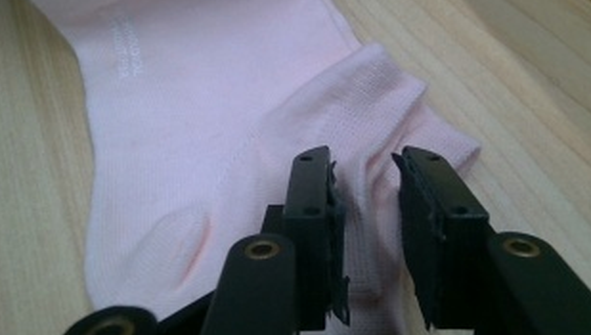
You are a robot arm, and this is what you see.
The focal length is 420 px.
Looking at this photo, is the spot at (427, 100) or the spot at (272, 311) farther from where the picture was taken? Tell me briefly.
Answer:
It would be the spot at (427, 100).
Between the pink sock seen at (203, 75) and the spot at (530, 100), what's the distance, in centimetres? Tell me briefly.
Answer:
About 10.2 centimeters apart.
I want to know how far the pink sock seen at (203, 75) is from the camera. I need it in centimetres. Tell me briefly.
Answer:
12.3 centimeters from the camera.
